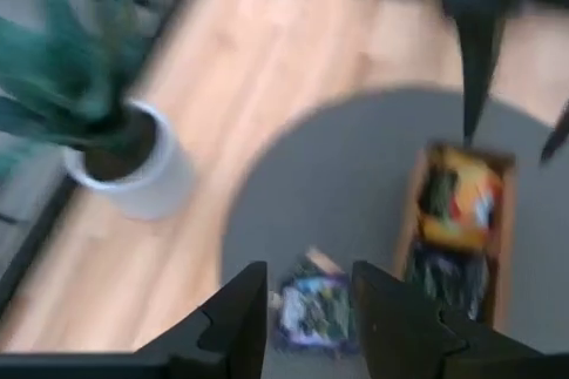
up or down, gripper frame, gripper line to the potted plant, how far
(in centimetres) Roughly is fine.
up: 6 cm
What about the white pot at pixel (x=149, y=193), within 11 cm of the jaw tips? Reply YES or NO.
NO
how far away is the potted plant from the camera in this shot
(in centimetres) Roughly is fine.
26 cm
